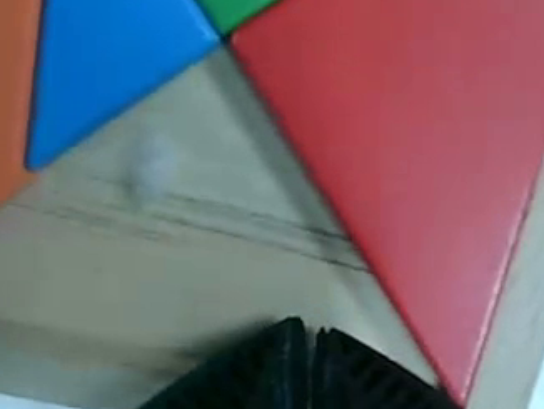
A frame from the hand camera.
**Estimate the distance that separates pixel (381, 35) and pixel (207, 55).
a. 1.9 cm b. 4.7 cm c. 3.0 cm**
c.

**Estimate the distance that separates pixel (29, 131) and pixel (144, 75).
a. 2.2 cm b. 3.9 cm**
a.

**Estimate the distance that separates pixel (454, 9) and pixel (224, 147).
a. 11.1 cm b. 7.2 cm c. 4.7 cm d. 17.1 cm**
c.

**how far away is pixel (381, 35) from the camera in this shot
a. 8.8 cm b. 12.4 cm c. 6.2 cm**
b.

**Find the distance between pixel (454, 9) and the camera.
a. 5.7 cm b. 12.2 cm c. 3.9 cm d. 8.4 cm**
b.

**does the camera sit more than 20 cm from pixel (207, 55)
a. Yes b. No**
b.

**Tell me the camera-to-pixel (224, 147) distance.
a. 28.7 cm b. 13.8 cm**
b.

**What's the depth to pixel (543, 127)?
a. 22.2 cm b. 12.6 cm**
b.

